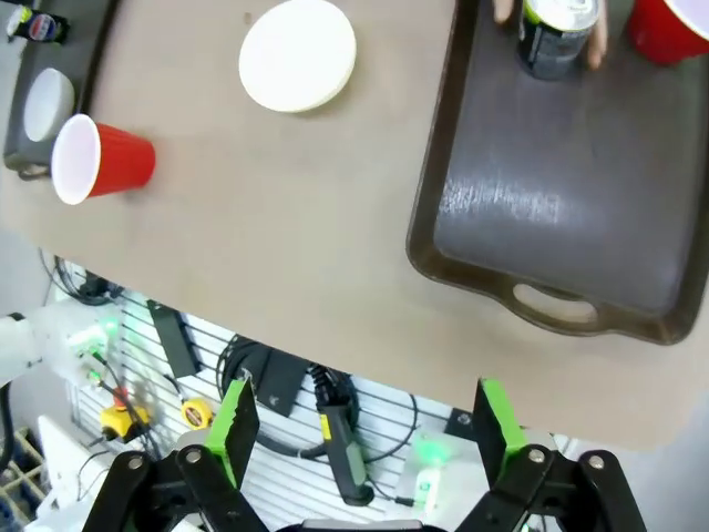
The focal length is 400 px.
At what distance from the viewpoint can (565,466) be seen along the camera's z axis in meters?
0.094

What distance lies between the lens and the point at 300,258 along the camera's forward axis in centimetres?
40.4

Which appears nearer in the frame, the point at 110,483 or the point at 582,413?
the point at 110,483

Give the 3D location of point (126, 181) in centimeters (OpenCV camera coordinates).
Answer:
(-26.9, -10.8, 40.3)

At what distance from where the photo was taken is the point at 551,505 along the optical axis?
0.092 metres

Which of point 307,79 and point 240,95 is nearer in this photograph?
point 307,79

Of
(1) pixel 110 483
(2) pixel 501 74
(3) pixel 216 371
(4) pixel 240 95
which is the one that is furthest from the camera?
(3) pixel 216 371

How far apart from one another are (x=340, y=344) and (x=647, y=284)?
0.310 metres

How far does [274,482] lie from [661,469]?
1433mm

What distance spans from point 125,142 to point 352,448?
50.4 cm

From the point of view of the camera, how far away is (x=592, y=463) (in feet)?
0.289

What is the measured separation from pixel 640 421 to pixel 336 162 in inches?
16.25

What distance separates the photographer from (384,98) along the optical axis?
0.355 metres

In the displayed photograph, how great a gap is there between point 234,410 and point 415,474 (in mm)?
520

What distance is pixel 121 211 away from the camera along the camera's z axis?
0.471m

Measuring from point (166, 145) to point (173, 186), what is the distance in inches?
2.09

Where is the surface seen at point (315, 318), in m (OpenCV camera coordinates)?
(-0.046, 0.045, 0.410)

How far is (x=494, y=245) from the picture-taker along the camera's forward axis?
347mm

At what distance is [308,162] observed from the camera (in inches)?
15.21

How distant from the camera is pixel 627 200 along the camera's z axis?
0.993ft

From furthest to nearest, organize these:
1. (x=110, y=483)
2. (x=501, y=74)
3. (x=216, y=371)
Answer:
(x=216, y=371), (x=501, y=74), (x=110, y=483)

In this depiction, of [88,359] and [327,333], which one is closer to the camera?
[327,333]

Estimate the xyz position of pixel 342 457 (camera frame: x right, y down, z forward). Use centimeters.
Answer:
(-2.5, 26.6, 54.7)
